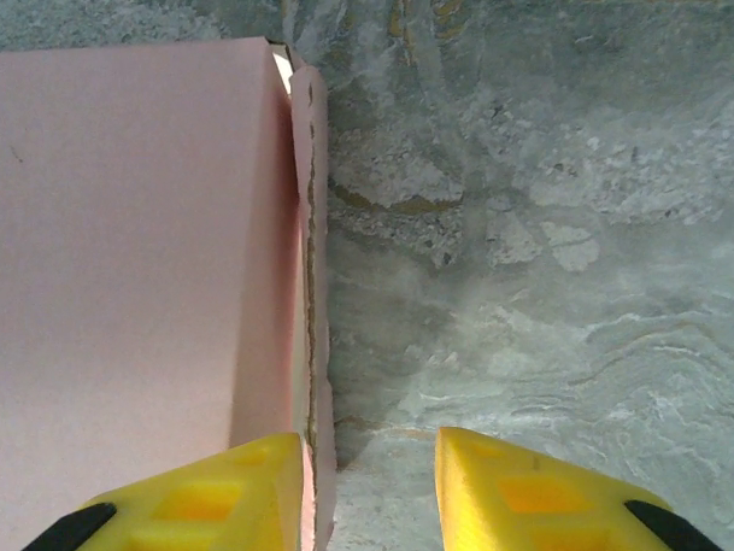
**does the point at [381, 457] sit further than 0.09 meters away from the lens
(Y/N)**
Y.

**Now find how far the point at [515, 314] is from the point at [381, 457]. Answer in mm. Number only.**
65

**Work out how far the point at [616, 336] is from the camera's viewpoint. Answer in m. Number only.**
0.132

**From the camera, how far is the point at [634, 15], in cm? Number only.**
11.5

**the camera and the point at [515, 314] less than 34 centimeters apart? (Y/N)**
Y.

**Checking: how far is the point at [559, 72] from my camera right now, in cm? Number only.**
12.1

